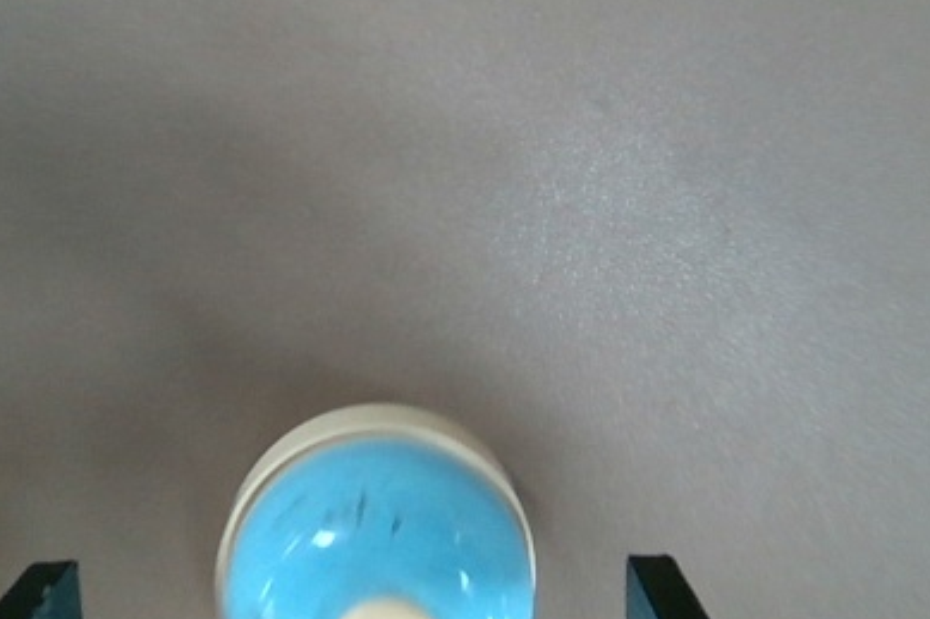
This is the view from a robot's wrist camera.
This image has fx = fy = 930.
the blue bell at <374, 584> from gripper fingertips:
0.7 centimeters
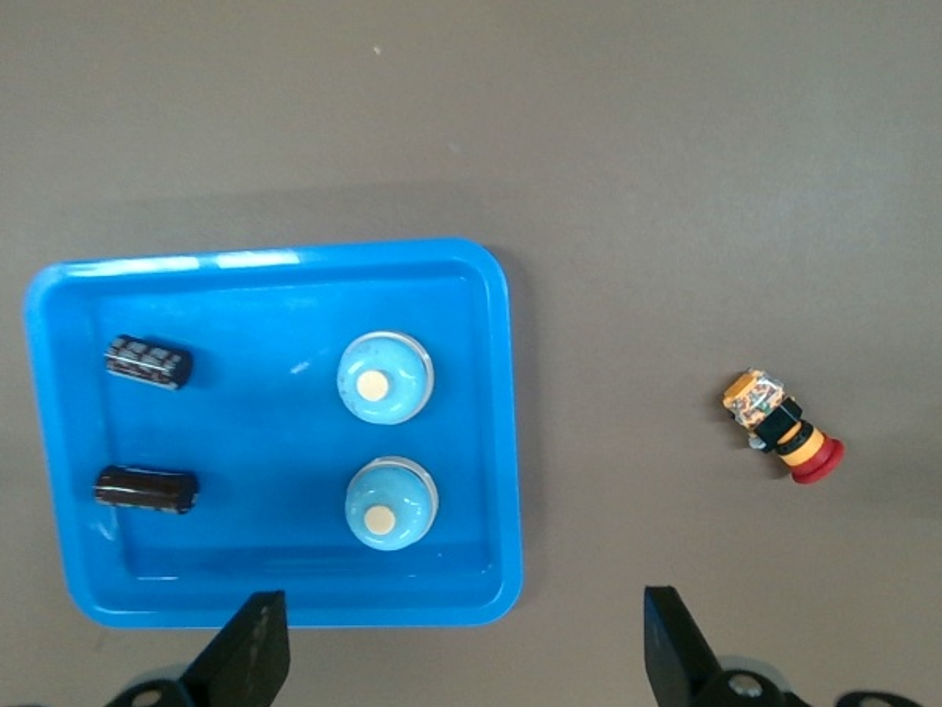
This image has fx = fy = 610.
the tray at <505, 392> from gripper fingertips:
23.6 centimeters
